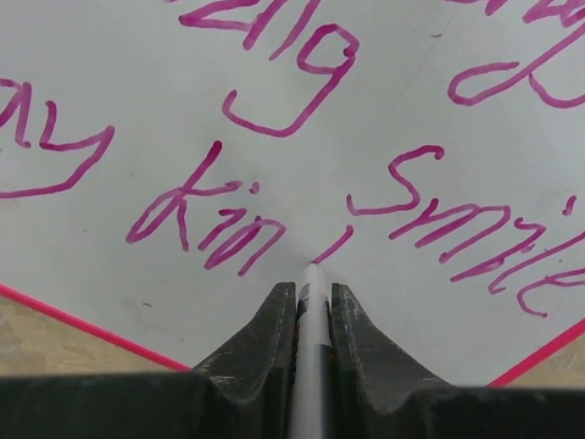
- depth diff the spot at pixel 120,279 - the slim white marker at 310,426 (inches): 4.9
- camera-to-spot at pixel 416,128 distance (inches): 6.0
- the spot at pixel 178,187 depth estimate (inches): 6.9
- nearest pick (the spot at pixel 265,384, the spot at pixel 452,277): spot at pixel 265,384
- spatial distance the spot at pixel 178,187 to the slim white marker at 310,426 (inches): 4.5
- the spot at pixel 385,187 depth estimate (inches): 6.6
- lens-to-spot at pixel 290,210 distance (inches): 6.9
